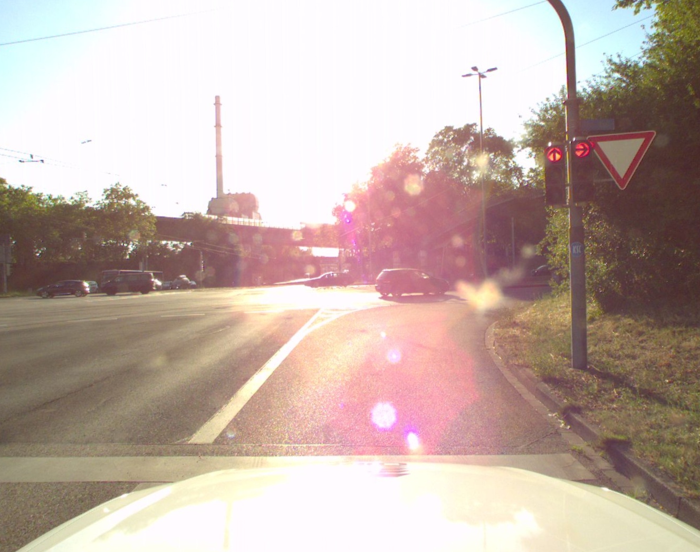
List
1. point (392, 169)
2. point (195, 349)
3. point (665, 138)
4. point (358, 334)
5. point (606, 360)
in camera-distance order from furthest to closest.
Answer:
1. point (392, 169)
2. point (358, 334)
3. point (195, 349)
4. point (665, 138)
5. point (606, 360)

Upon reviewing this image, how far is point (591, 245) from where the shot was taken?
33.5ft

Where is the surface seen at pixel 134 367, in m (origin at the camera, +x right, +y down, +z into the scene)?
(-3.48, 1.47, 8.36)

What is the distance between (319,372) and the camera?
7575mm

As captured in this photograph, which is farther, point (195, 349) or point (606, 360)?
point (195, 349)

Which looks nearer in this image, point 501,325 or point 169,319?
point 501,325

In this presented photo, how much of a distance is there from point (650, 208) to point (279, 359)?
6.89m

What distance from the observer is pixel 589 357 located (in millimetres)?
7353

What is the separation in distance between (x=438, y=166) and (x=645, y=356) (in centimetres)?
7260

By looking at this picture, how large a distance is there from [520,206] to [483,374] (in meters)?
38.3

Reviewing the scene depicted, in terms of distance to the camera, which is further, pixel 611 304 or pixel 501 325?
pixel 501 325

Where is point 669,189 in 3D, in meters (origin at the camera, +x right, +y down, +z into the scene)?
(5.42, -1.44, 8.56)

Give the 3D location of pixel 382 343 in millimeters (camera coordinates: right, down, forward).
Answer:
(668, 1361, 10461)

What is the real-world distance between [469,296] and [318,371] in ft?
62.7

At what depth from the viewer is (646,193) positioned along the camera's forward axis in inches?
334

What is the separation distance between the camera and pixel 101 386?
7083 mm

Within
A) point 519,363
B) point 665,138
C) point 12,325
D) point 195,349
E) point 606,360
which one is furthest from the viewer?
point 12,325

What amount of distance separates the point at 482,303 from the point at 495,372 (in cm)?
1440

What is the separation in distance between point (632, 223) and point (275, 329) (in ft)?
28.1

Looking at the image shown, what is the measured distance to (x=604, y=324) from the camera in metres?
9.51

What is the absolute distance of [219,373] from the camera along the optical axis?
25.3 ft

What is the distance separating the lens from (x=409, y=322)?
14.5 metres

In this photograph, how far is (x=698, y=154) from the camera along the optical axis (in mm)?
7989
